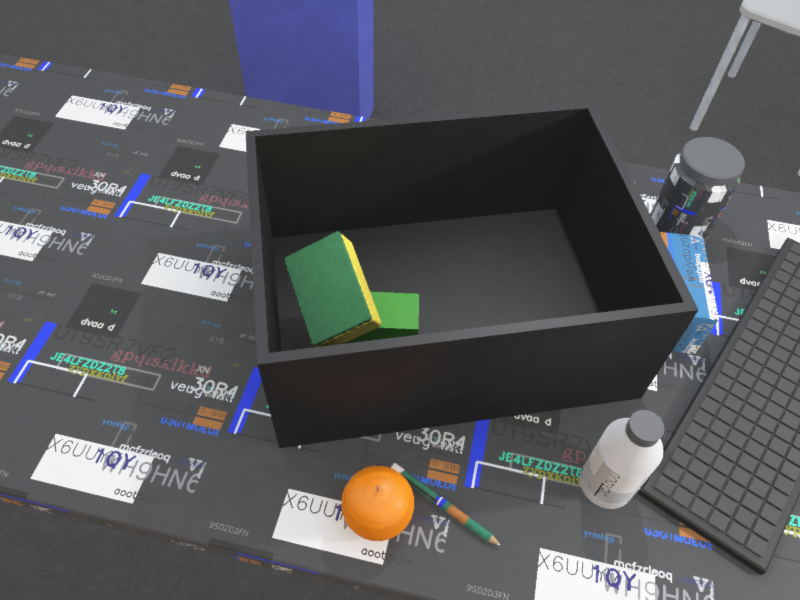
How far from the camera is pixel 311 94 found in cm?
224.0

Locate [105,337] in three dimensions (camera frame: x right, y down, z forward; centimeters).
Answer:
(-33.8, 4.3, 80.3)

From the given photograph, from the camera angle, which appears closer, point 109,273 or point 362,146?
point 362,146

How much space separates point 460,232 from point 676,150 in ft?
5.755

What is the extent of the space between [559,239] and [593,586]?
1.412ft

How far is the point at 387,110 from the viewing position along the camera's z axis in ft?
8.060

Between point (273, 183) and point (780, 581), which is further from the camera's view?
point (273, 183)

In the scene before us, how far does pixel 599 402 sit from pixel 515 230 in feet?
0.856

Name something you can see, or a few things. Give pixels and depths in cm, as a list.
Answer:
- sponge [332, 291]: 70.9 cm
- jar [698, 187]: 80.9 cm

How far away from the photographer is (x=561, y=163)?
87.2 cm

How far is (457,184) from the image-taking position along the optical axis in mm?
872

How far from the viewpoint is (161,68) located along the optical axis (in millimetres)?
2559

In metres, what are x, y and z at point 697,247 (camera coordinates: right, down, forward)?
(0.347, -0.061, 0.816)

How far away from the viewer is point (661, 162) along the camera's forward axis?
7.679 ft

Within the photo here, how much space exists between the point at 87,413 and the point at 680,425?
0.632 meters

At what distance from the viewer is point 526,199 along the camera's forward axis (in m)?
0.916

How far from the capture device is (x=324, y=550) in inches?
26.32

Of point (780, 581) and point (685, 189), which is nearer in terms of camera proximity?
point (780, 581)
